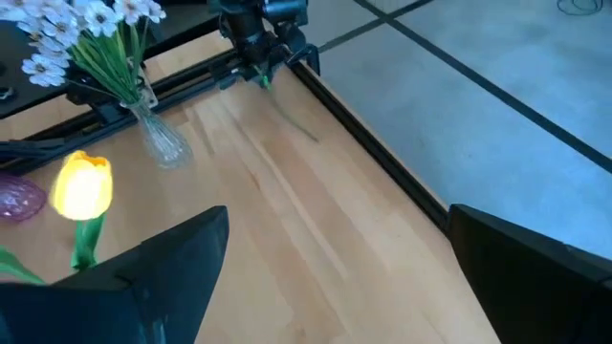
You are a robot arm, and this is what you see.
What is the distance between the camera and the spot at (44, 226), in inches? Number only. 20.6
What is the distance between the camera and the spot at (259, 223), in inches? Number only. 19.2
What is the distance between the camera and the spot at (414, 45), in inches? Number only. 76.9
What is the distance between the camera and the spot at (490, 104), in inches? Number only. 64.5
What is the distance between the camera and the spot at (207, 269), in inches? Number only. 3.5
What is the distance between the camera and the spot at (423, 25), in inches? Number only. 80.8
